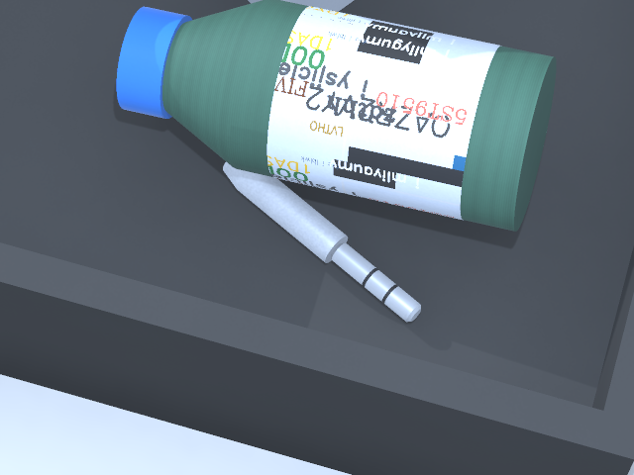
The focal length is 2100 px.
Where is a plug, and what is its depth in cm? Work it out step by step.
Position in the image: (320, 237)
Edge pixels: (239, 169), (416, 315)
Size in pixels = sqrt((416 - 239)^2 + (315 - 169)^2) = 229 px
Physical size ≈ 6.7 cm
Depth = focal length * physical size / size in pixels = 2100 * 6.7 / 229 = 61.4 cm
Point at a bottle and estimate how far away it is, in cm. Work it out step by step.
Position in the image: (350, 104)
Edge pixels: (120, 53), (543, 146)
Size in pixels = sqrt((543 - 120)^2 + (146 - 53)^2) = 433 px
Physical size ≈ 12.1 cm
Depth = focal length * physical size / size in pixels = 2100 * 12.1 / 433 = 58.7 cm
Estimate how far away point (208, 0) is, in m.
0.638
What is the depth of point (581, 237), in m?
0.607
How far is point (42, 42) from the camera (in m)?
0.632
